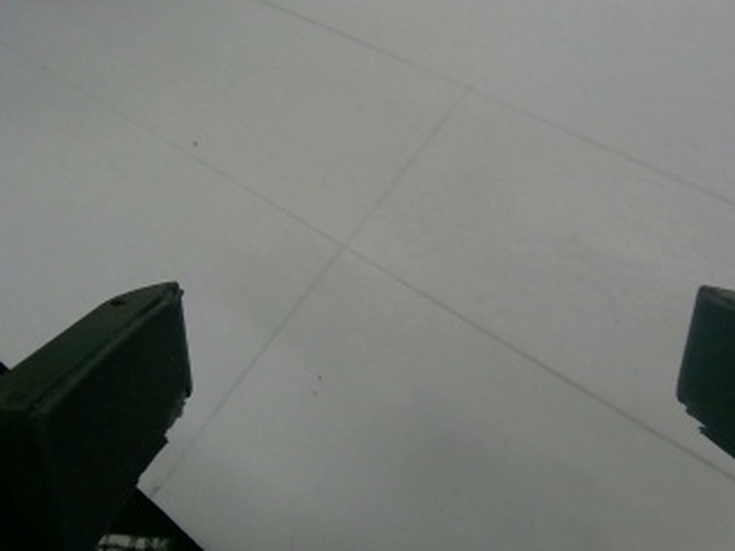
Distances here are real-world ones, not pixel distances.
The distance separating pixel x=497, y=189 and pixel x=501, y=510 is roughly 11.7 cm.
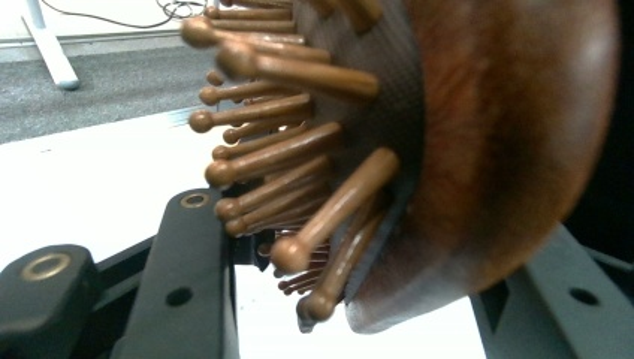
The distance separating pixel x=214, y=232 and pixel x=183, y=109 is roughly 129.3 cm.
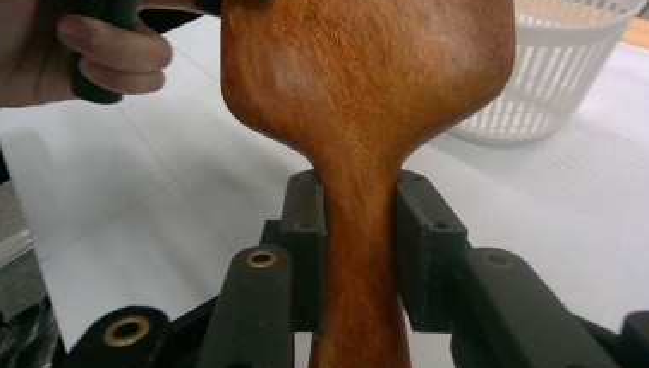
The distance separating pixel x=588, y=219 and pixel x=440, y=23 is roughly 21.6 cm.
